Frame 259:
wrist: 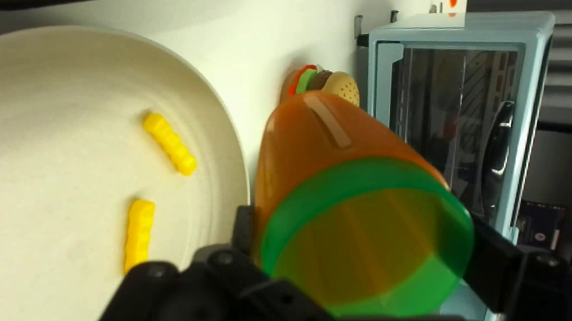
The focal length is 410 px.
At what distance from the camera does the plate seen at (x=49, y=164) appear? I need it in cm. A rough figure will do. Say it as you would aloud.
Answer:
twenty-one centimetres
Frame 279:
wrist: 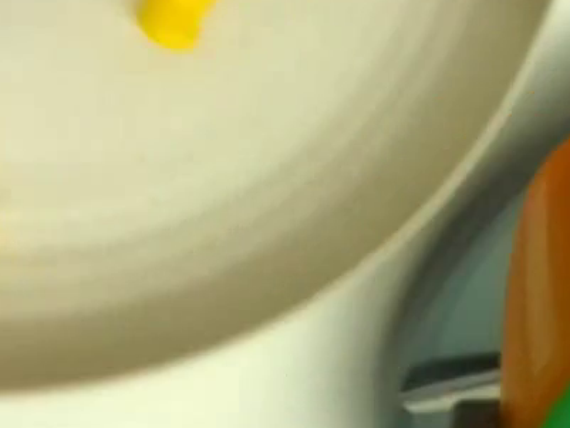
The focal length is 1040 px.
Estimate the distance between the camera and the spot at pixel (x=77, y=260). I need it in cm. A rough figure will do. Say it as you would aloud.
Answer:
thirty centimetres
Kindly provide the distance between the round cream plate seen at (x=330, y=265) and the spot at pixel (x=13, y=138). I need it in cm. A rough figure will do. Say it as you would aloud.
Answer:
nine centimetres
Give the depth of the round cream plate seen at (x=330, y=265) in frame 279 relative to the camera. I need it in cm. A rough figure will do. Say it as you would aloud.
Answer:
thirty-one centimetres
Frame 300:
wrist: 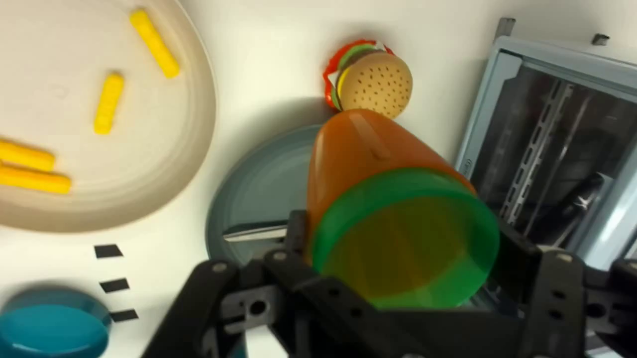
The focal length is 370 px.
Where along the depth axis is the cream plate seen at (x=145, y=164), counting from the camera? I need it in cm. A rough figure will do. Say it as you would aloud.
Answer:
thirty-five centimetres
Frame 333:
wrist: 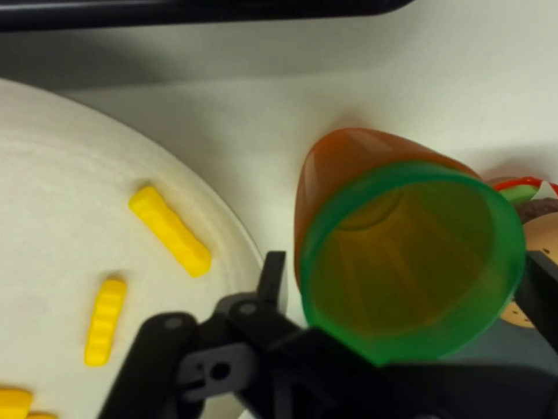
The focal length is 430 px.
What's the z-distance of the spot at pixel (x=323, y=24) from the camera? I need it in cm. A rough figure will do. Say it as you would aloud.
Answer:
eighteen centimetres
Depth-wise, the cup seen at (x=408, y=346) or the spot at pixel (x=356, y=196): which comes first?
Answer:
the spot at pixel (x=356, y=196)
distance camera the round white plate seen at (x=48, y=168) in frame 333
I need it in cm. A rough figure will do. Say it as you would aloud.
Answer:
twenty centimetres
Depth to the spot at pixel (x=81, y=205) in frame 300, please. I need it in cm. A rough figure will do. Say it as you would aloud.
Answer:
thirty-four centimetres
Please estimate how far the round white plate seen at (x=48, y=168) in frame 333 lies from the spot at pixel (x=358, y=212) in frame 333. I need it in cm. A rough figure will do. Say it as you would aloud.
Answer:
fifteen centimetres
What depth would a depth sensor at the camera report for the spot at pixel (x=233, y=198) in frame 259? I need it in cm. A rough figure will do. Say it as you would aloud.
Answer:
thirty-two centimetres
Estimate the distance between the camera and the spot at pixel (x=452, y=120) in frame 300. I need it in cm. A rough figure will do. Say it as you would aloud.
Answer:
forty-two centimetres
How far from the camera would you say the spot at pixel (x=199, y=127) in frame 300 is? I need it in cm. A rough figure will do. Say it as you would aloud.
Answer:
thirty-three centimetres
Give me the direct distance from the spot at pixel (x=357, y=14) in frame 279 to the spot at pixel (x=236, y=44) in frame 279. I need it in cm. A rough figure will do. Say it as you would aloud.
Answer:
three centimetres
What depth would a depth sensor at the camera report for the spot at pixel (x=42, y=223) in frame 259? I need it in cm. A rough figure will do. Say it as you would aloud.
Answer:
twenty-one centimetres
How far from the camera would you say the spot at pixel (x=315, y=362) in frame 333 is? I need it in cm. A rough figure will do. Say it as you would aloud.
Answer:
nine centimetres
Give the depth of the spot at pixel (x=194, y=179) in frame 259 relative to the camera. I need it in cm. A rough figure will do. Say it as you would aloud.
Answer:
thirty centimetres
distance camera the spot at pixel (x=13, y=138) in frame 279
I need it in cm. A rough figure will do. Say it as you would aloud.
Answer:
twenty-eight centimetres
